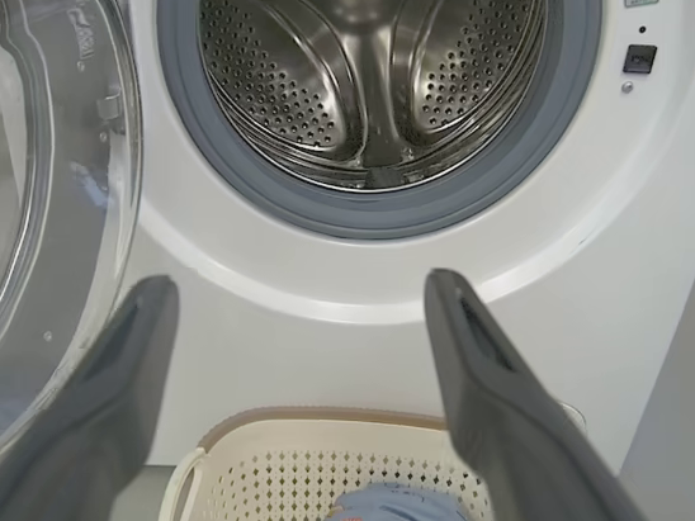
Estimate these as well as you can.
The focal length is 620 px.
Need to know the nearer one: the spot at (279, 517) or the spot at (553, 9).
spot at (553, 9)
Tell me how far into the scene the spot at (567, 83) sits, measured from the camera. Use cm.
47.5
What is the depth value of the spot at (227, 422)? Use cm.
56.6
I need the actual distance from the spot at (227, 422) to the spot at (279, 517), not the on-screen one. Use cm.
12.7
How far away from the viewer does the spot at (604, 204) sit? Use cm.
52.2
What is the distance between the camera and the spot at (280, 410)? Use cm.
58.5
